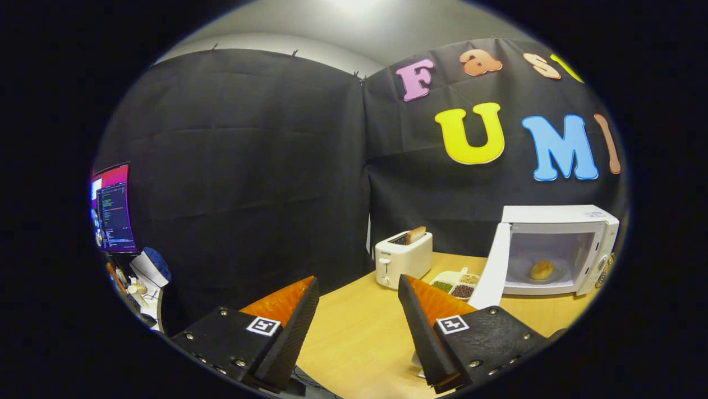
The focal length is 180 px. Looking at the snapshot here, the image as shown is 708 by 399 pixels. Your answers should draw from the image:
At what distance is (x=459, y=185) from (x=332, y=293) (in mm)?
696

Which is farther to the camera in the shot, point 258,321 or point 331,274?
point 331,274

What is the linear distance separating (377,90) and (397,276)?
117.8 centimetres

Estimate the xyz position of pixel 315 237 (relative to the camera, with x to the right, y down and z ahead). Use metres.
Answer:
(-0.183, 0.204, 0.838)

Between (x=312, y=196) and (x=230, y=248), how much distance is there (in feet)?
1.503

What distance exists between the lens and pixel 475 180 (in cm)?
64.5

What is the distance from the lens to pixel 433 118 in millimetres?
754

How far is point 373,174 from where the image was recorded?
1.045m

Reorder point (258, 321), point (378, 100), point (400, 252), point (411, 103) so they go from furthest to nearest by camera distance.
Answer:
point (378, 100), point (411, 103), point (400, 252), point (258, 321)

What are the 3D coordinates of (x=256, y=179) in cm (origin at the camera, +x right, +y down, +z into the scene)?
(-40.6, -9.8, 68.4)

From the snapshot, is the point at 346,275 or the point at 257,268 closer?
the point at 257,268

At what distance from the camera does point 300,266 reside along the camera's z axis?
2.568 ft

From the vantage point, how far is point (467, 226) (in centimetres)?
67.9

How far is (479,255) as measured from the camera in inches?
24.72

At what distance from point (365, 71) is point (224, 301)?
1.856 m

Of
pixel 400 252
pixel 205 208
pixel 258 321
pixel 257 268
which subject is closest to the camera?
pixel 258 321

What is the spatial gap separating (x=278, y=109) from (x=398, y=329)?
3.406ft

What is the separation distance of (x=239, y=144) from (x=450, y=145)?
0.916 m

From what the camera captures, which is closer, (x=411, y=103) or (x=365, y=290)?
(x=365, y=290)

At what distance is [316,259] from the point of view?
0.835 metres

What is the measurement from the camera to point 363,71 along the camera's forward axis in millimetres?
1077

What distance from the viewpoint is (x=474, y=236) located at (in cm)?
65.0

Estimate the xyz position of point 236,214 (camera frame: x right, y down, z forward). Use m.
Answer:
(-0.475, 0.063, 0.632)
